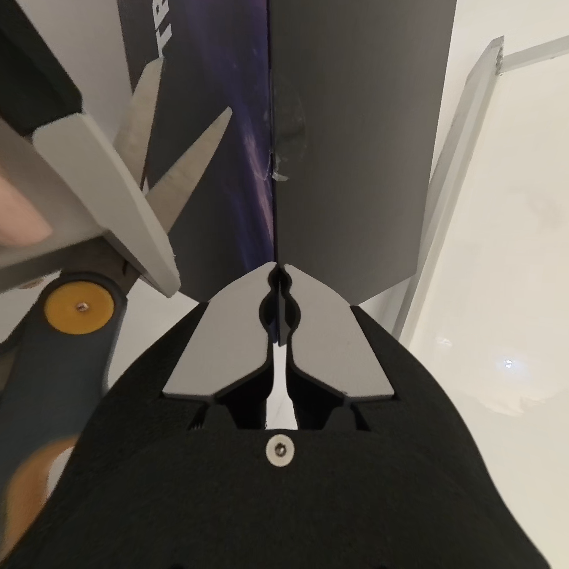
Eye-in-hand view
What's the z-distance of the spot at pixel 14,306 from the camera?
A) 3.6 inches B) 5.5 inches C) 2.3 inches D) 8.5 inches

D

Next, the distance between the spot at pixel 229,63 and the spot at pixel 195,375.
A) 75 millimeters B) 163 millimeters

B

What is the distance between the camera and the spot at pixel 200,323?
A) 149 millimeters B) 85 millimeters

B

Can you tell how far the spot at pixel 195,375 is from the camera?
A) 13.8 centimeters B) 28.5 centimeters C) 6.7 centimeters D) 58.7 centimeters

C

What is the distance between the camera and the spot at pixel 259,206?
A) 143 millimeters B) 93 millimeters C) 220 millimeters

A

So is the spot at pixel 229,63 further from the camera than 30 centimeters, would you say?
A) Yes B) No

B

